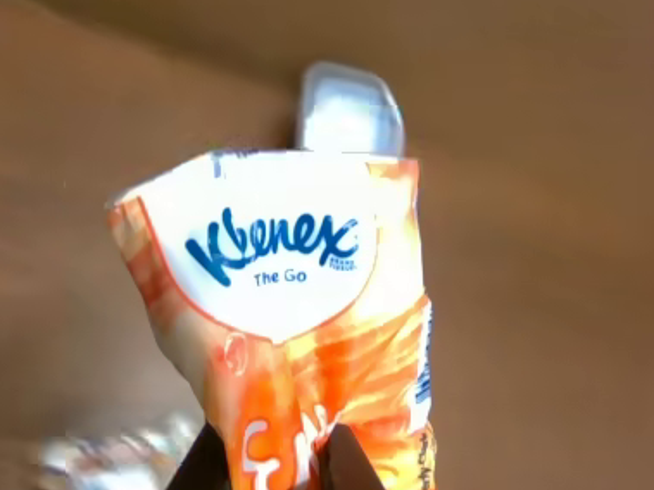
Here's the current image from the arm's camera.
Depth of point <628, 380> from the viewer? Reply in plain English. That's 668mm.
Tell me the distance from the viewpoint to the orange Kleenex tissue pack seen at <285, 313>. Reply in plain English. The orange Kleenex tissue pack seen at <285, 313> sits about 85mm away.
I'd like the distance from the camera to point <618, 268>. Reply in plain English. Somewhere near 717mm.
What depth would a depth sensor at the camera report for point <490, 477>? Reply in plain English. 557mm.
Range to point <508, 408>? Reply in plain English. That's 588mm.
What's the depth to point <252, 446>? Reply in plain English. Roughly 79mm.
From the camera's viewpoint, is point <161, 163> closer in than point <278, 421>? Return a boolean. false
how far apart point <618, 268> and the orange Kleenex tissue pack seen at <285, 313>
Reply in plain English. 730mm or so.
